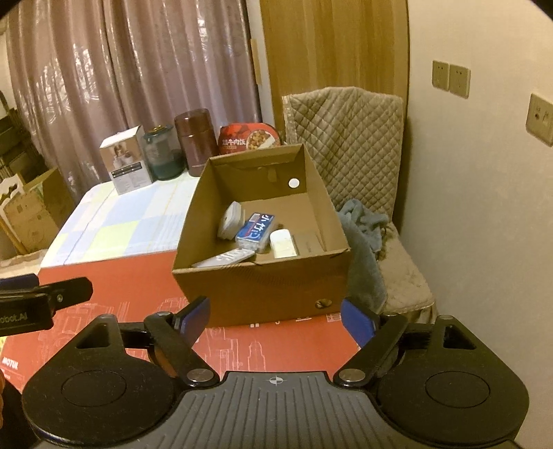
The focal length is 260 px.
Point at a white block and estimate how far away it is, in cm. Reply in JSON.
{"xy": [282, 244], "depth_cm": 45.8}
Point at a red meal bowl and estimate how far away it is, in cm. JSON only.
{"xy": [247, 138], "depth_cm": 71.7}
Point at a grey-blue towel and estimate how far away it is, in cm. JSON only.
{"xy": [366, 225], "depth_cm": 83.2}
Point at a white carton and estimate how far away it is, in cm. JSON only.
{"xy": [124, 162], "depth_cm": 69.3}
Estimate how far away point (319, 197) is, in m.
0.452
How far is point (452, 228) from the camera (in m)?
0.699
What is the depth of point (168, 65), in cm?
123.4
